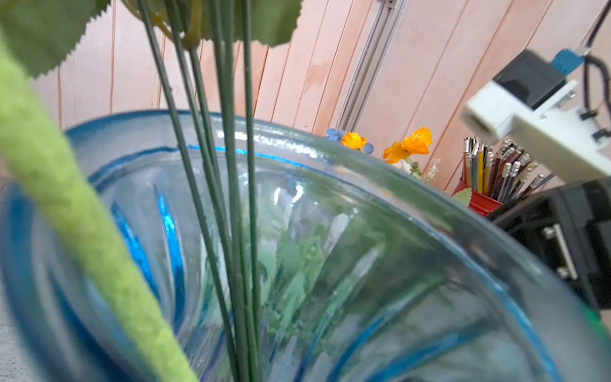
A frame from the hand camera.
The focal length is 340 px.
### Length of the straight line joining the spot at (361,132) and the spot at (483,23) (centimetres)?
Approx. 28.2 centimeters

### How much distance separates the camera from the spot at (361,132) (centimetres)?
Approx. 83.8 centimeters

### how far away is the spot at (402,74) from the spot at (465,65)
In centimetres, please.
Approx. 11.5 centimeters

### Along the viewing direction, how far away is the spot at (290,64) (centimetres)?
Approx. 66.7 centimeters

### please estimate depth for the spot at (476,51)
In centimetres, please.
Approx. 68.4 centimeters

